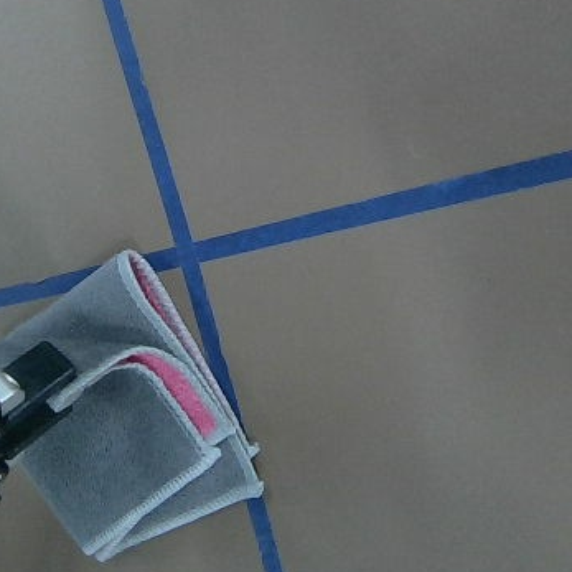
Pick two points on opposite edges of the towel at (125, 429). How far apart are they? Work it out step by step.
Physical span ≈ 12.4 cm
Opposite edges: (50, 307), (182, 522)
Span in the image = √((182 − 50)² + (522 − 307)²) = 252 px
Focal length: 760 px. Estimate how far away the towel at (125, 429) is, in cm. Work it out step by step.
Distance from the camera = focal length × physical span / span in the image = 760 × 12.4 / 252 = 37.4 cm
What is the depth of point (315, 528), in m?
0.34
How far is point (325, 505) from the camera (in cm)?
33.7
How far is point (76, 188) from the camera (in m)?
0.38
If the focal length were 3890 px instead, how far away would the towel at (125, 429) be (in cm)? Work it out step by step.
Distance from the camera = focal length × physical span / span in the image = 3890 × 12.4 / 252 = 191.4 cm
